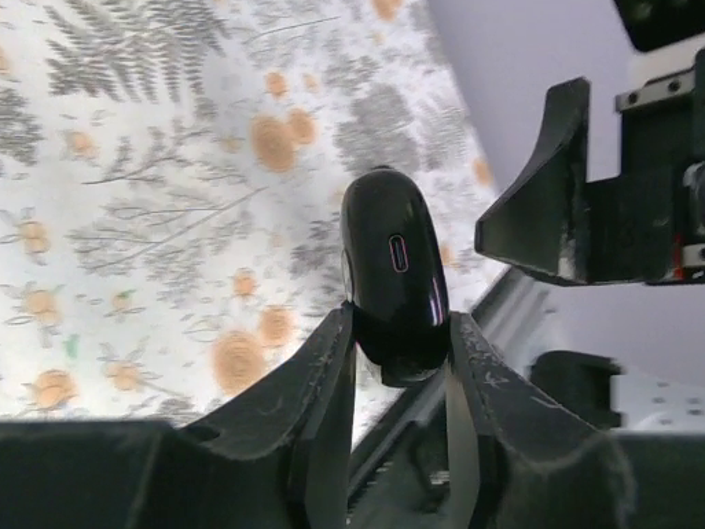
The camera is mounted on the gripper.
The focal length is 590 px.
> Looking at this photo, is the case @ x=393, y=269 farther from the camera than the spot at pixel x=691, y=307? Reply YES or NO.
NO
> What's the range from the camera to the spot at pixel x=495, y=481 in centimeters?
Approximately 6.3 cm.
> the depth at the spot at pixel x=608, y=304 in centimeters?
Looks like 79.4 cm.
> The spot at pixel x=58, y=340 is how far from the camera in centimeters?
The spot at pixel x=58, y=340 sits about 31.3 cm away.
> the depth at the spot at pixel x=634, y=298 in centimeters?
It's 77.0 cm away.
